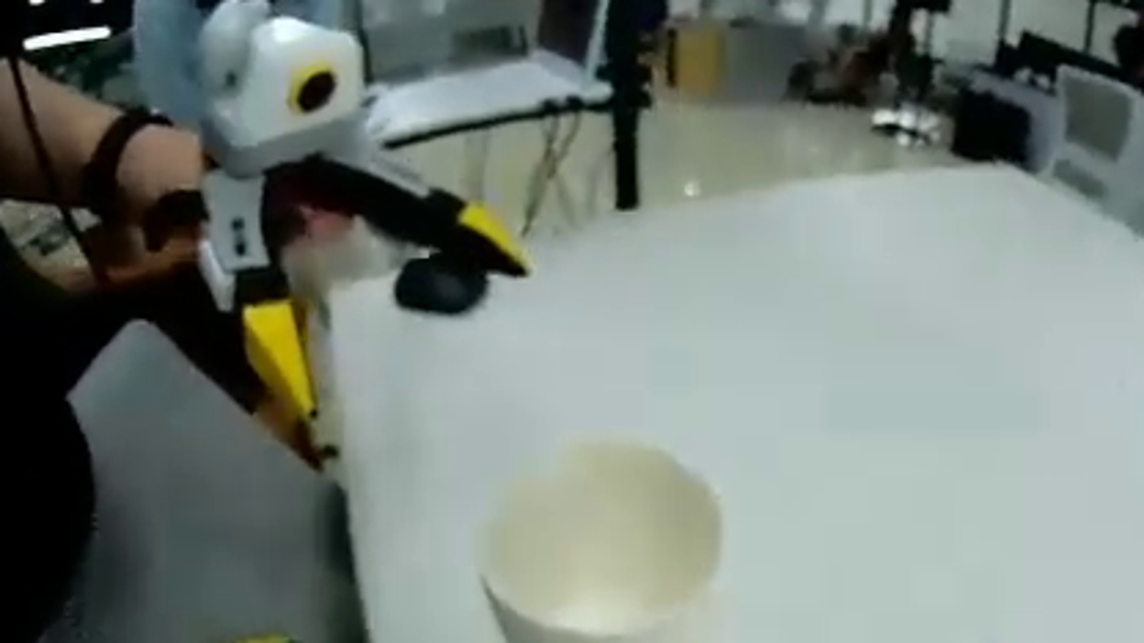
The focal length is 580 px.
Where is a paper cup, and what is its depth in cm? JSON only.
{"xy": [600, 548], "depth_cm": 17.5}
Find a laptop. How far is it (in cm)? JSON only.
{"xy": [559, 75], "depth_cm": 60.7}
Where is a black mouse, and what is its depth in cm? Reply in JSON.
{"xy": [444, 287], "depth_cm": 48.3}
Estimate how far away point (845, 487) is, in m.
0.323
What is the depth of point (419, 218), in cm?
27.8
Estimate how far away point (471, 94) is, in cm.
58.9
